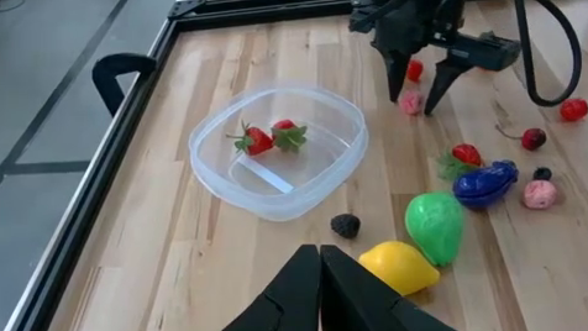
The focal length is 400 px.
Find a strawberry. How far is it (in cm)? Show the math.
Position in the image: (287, 132)
Endpoints: (273, 135), (304, 135)
Span in the image = 304 − 273 = 31 px
Physical span ≈ 3.7 cm
Depth = focal length × physical span ÷ span in the image = 400 × 3.7 ÷ 31 = 47.7 cm
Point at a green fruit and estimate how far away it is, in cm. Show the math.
Position in the image: (435, 213)
Endpoints: (434, 193), (434, 264)
Span in the image = 264 − 193 = 71 px
Physical span ≈ 6.2 cm
Depth = focal length × physical span ÷ span in the image = 400 × 6.2 ÷ 71 = 34.9 cm
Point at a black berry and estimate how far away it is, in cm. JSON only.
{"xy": [344, 222], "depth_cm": 38.2}
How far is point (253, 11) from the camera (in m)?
0.711
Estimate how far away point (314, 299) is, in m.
0.072
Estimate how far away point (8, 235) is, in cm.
177.5
